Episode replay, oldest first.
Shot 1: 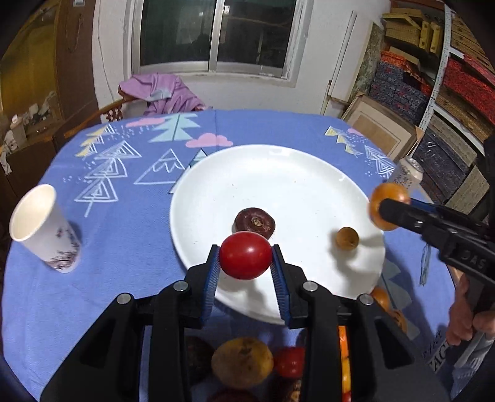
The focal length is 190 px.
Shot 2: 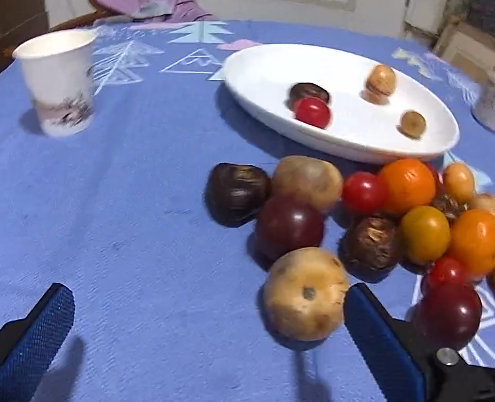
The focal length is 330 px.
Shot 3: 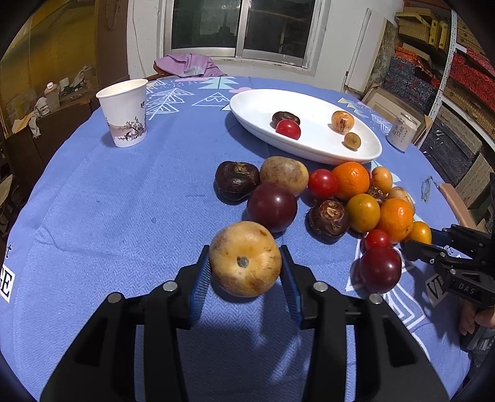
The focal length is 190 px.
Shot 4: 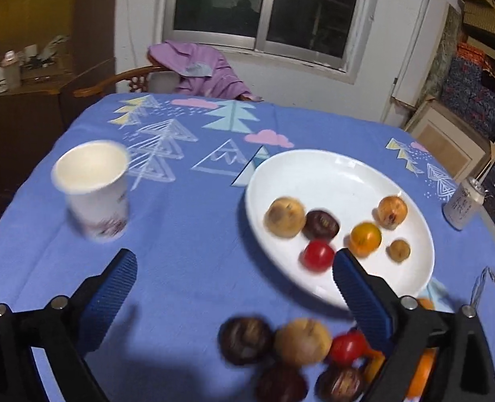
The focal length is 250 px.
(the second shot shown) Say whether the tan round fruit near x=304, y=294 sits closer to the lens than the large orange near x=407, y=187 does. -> Yes
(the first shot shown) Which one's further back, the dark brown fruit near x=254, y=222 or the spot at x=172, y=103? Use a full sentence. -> Seen from the camera, of the dark brown fruit near x=254, y=222 and the spot at x=172, y=103 the further one is the spot at x=172, y=103.
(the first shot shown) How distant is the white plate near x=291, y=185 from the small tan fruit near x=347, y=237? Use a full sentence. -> The distance from the small tan fruit near x=347, y=237 to the white plate near x=291, y=185 is 11.6 cm.
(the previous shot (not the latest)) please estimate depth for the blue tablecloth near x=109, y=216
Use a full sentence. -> The depth of the blue tablecloth near x=109, y=216 is 14.4 cm.
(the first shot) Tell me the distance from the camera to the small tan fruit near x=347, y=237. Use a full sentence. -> The small tan fruit near x=347, y=237 is at a depth of 19.4 cm.
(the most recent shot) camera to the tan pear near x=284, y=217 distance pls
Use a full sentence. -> The z-distance from the camera to the tan pear near x=284, y=217 is 24.5 cm.
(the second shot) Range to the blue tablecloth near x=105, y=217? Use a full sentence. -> The camera's distance to the blue tablecloth near x=105, y=217 comes out to 19.5 cm.
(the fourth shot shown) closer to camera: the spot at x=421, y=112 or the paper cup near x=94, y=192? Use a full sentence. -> Out of the spot at x=421, y=112 and the paper cup near x=94, y=192, closest to the camera is the paper cup near x=94, y=192.
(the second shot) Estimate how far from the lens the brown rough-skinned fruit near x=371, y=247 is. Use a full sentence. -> As far as I can tell, the brown rough-skinned fruit near x=371, y=247 is 18.3 cm from the camera.
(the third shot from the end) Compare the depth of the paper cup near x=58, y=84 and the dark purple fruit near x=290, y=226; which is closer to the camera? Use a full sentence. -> Measured from the camera, the closer of the paper cup near x=58, y=84 and the dark purple fruit near x=290, y=226 is the dark purple fruit.
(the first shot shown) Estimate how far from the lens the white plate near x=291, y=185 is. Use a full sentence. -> In camera coordinates, the white plate near x=291, y=185 has a depth of 27.6 cm.
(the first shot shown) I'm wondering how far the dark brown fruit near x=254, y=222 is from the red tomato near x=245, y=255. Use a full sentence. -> The real-world distance between the red tomato near x=245, y=255 and the dark brown fruit near x=254, y=222 is approximately 8.8 cm.
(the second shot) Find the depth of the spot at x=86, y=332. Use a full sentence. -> The camera is separated from the spot at x=86, y=332 by 13.8 cm.
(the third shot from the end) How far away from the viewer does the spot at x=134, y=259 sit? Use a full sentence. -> The spot at x=134, y=259 sits 17.6 cm from the camera.
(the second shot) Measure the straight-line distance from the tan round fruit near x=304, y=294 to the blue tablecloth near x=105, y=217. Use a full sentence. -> The real-world distance between the tan round fruit near x=304, y=294 and the blue tablecloth near x=105, y=217 is approximately 13.1 cm.
